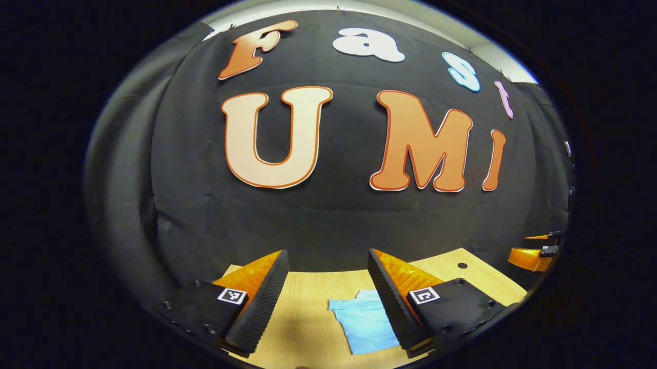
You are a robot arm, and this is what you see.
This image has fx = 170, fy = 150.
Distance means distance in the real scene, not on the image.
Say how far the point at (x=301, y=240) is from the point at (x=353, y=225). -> 0.182 meters
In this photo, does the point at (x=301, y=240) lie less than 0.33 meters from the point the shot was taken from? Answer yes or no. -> No
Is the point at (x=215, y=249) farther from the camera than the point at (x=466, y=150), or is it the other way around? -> The point at (x=215, y=249)
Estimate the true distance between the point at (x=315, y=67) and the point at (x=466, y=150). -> 0.596 meters
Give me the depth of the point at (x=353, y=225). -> 0.510 meters
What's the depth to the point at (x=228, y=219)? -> 0.491 meters
